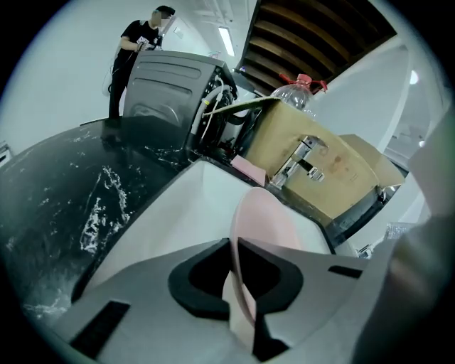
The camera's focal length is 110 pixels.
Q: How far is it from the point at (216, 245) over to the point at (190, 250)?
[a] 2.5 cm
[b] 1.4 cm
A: a
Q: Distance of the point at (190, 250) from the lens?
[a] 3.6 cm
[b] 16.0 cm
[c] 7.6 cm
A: c
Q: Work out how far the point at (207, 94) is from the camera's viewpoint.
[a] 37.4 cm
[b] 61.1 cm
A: a
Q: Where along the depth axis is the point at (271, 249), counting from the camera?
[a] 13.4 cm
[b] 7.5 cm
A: b
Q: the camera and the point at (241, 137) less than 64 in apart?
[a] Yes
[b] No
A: a
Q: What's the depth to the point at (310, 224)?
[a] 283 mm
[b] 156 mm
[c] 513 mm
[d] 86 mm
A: a
